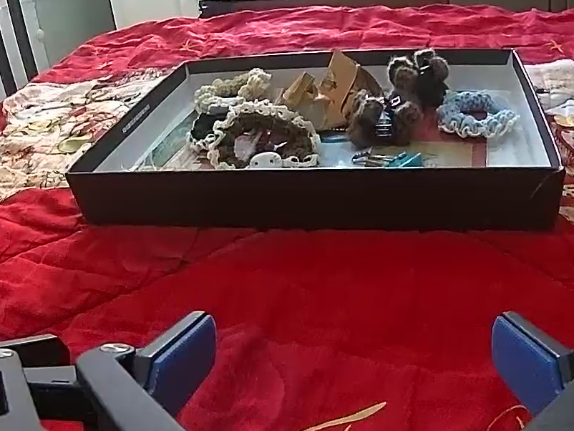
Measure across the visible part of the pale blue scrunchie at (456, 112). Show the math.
Physical span ≈ 6.1 cm
Edges: (437, 115), (516, 113)
Apparent span = √((516 − 437)² + (115 − 113)²) = 79 px
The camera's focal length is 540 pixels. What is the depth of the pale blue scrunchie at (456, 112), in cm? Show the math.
Distance from the camera = focal length × physical span ÷ apparent span = 540 × 6.1 ÷ 79 = 41.7 cm
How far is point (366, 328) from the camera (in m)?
0.248
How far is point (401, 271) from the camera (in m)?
0.281
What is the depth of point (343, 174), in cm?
29.7
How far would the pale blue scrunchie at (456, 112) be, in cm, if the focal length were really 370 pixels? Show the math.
Distance from the camera = focal length × physical span ÷ apparent span = 370 × 6.1 ÷ 79 = 28.6 cm
